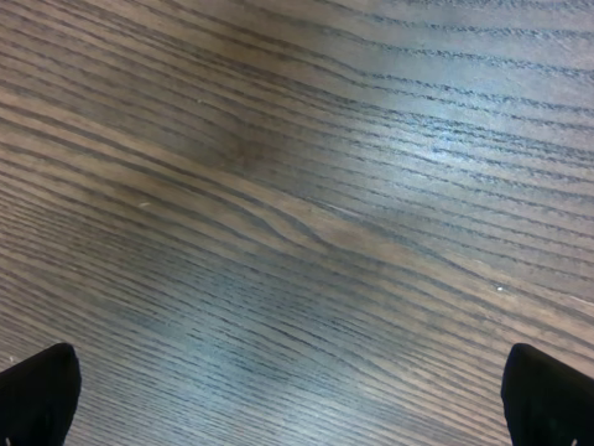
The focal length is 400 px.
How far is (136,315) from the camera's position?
7.03 inches

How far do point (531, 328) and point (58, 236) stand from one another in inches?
8.09

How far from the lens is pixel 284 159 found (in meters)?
0.16

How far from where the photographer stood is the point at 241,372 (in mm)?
182

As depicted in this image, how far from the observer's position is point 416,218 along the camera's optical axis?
0.16 meters

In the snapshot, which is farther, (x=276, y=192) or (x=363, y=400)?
(x=363, y=400)

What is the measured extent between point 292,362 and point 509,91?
0.459 ft

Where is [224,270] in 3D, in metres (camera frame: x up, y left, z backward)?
(-0.020, 0.031, -0.171)

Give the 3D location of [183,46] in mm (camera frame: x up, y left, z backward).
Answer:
(67, 43, -150)

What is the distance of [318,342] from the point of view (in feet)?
0.58

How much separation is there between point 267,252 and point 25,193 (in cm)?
10.7

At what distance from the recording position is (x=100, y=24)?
15.0 centimetres

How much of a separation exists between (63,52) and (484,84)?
0.16 m

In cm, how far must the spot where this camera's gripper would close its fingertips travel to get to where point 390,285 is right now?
8.5

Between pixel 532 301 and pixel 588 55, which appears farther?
pixel 532 301

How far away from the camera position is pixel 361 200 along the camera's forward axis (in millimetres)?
161

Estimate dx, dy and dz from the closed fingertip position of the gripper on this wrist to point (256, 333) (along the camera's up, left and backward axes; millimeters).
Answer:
(-15, 14, -82)

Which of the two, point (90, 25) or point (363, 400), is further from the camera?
point (363, 400)

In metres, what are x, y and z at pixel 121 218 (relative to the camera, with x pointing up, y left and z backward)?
(0.002, 0.074, -0.168)

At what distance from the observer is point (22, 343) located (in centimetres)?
18.6

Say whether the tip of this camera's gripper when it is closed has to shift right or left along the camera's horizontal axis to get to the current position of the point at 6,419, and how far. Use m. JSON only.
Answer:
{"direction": "left", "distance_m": 0.049}

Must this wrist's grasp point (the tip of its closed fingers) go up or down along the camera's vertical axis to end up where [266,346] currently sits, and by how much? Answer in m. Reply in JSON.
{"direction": "down", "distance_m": 0.021}

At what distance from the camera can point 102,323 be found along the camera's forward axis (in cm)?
18.1

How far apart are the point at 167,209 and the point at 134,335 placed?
2.45 inches
